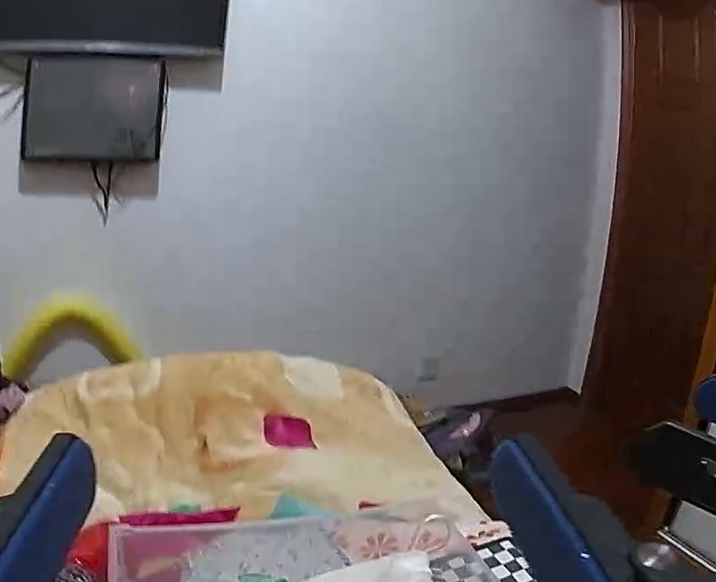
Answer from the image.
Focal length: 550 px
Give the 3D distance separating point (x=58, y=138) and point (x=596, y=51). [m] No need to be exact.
They're about 2.23 m apart.

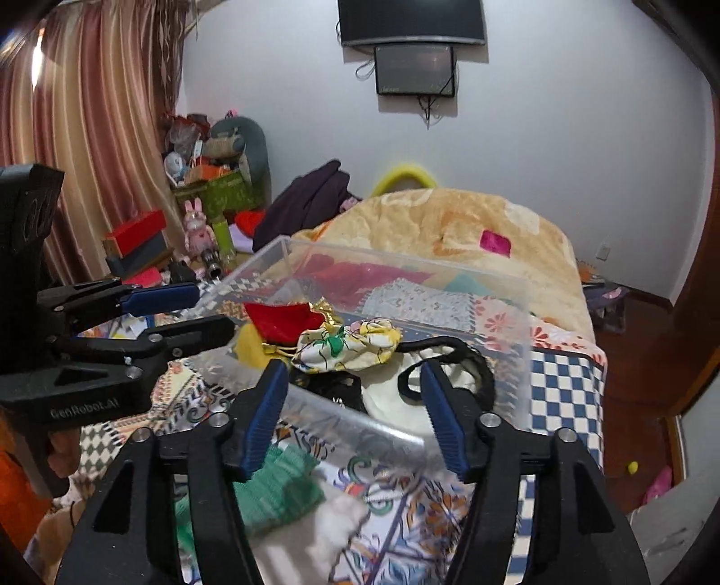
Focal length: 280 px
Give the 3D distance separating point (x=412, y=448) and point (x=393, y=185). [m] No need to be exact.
They're about 1.54 m apart.

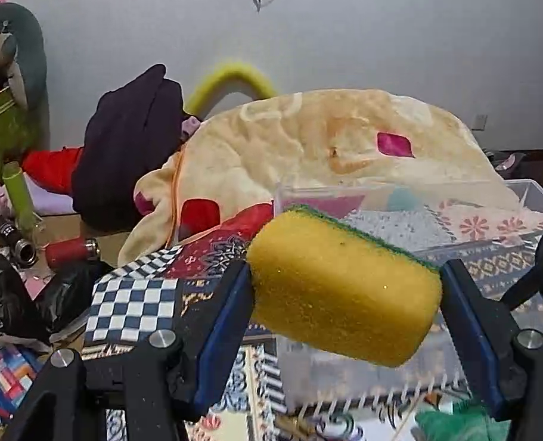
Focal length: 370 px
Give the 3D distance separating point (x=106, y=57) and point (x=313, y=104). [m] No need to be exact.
They're about 1.11 m apart.

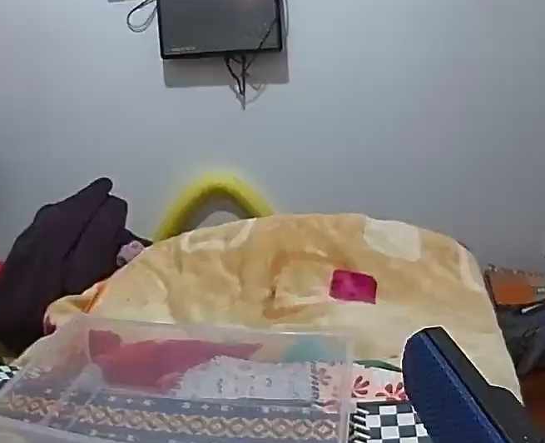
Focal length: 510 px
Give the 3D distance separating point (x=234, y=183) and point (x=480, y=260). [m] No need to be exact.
They're about 0.96 m apart.

